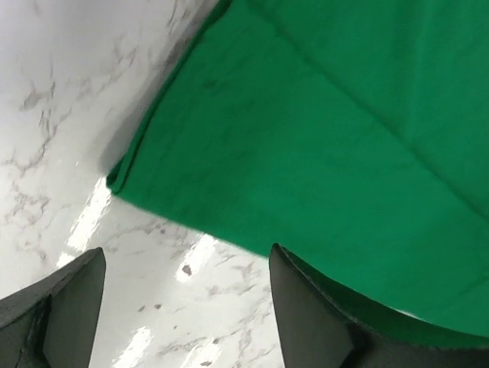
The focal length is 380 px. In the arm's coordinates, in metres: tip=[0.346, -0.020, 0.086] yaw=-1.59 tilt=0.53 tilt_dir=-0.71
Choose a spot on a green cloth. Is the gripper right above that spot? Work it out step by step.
Green cloth: at (321, 124)
Spot straight below the gripper: (139, 185)
Gap right in the picture ≈ 0.118 m
Gap up in the picture ≈ 0.023 m
Picture right, in the arm's axes = (cos(yaw), sin(yaw)) = (cos(-1.59), sin(-1.59)) = (-0.019, -1.000)
Picture up, in the arm's axes = (-sin(yaw), cos(yaw)) = (1.000, -0.019)
Move = gap right × picture right + gap up × picture up = 0.118 × (-0.019, -1.000) + 0.023 × (1.000, -0.019) = (0.021, -0.118) m
Target = tip + move = (0.346, -0.020) + (0.021, -0.118) = (0.367, -0.138) m
Distance to move = √(0.021² + (-0.118)²) = 0.120 m
Lined up (within 0.02 m)? 0.120 ≥ 0.02, so no
